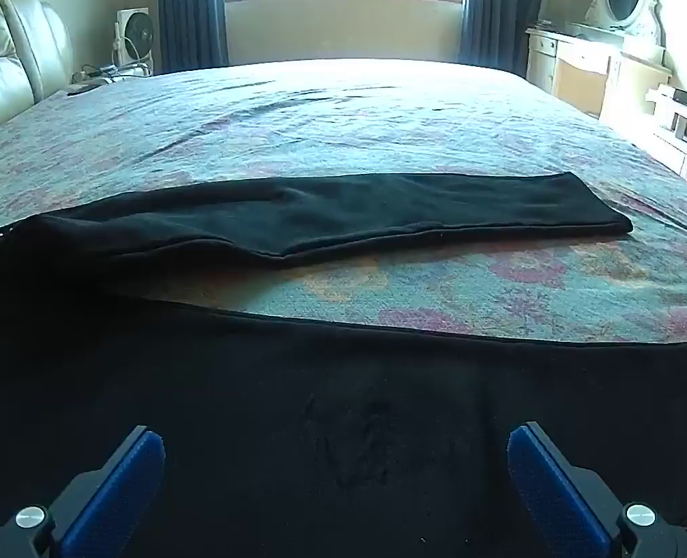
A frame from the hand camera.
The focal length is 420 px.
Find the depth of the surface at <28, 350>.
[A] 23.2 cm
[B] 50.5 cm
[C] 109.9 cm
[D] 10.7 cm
A
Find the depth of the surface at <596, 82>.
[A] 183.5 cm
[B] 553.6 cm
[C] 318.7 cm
A
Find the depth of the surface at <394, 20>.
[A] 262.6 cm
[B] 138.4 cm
A
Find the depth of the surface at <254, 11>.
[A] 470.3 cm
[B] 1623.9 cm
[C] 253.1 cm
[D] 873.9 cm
C
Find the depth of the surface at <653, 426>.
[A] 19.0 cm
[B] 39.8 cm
A
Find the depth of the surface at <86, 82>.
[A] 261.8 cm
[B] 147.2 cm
B
